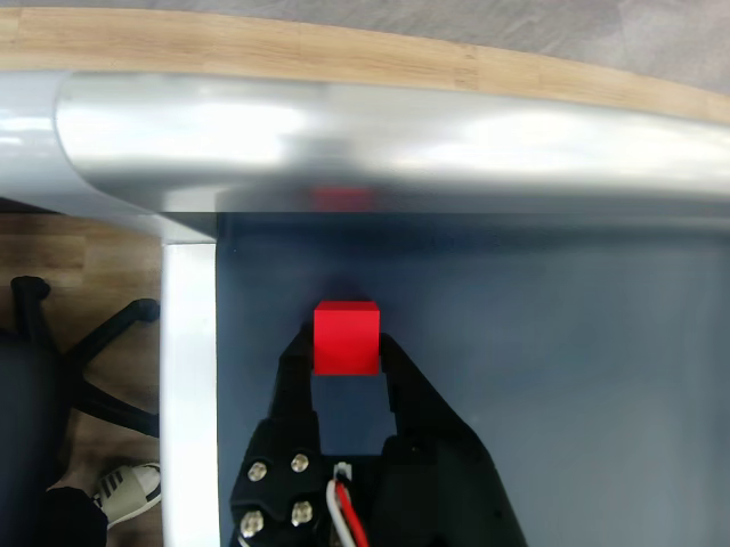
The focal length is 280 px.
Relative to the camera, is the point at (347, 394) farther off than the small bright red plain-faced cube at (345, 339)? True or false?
true

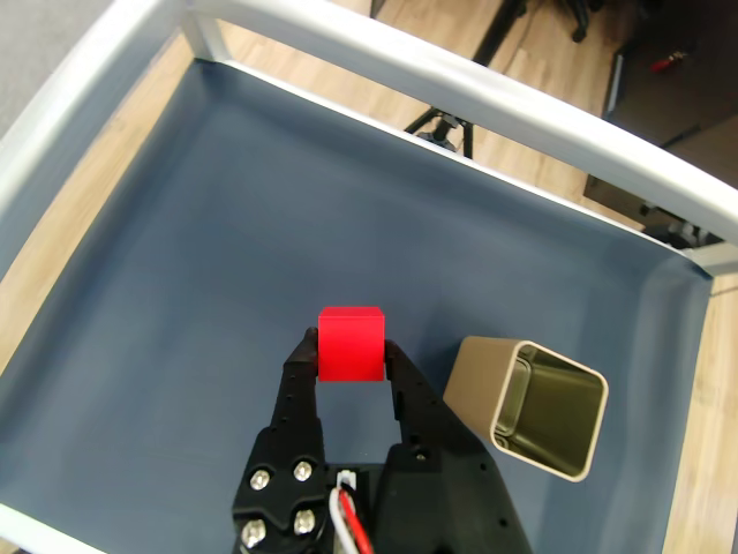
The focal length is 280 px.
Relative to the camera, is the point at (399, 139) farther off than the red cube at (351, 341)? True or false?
true

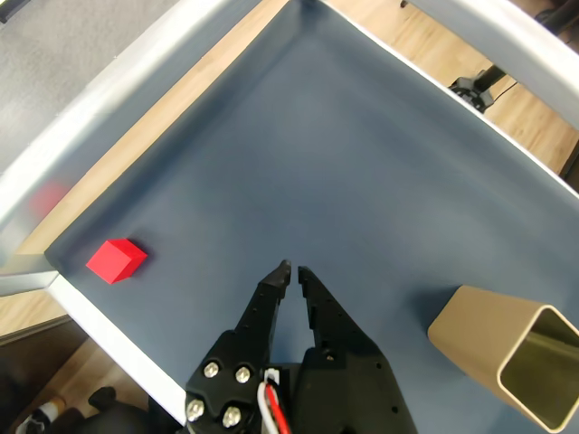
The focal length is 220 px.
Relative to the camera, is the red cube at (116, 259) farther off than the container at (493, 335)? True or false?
true

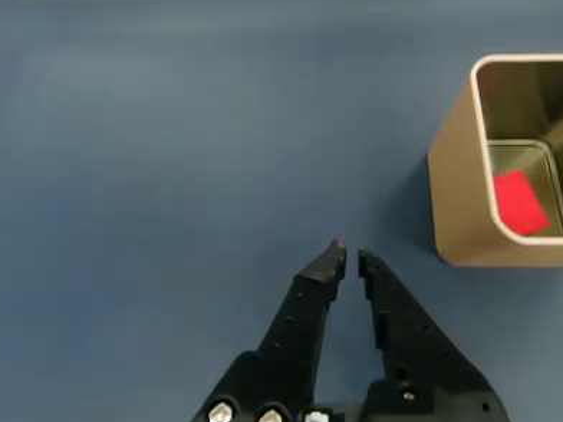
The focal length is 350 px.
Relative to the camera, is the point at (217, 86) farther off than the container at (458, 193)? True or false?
true

